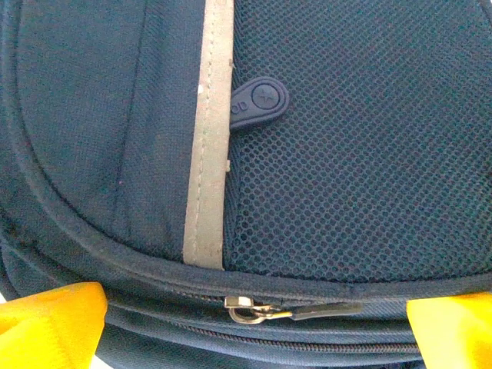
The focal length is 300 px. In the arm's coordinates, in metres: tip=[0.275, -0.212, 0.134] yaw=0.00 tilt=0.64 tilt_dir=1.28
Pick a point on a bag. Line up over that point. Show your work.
Bag: at (349, 209)
Going straight down, the gripper lands at: (254, 298)
Offset right in the image ≈ 0.030 m
Offset up in the image ≈ 0.028 m
Image right, in the arm's axes = (cos(yaw), sin(yaw)) = (cos(0.00), sin(0.00)) = (1.000, 0.000)
Image up, in the arm's axes = (-sin(yaw), cos(yaw)) = (0.000, 1.000)
Move = offset right · image right + offset up · image up = 0.030 · (1.000, 0.000) + 0.028 · (0.000, 1.000) = (0.030, 0.028) m
Target = tip + move = (0.275, -0.212) + (0.030, 0.028) = (0.305, -0.184) m
Distance to move = √(0.030² + 0.028²) = 0.041 m
Lined up to begin with (within 0.02 m)? 0.041 ≥ 0.02, so no
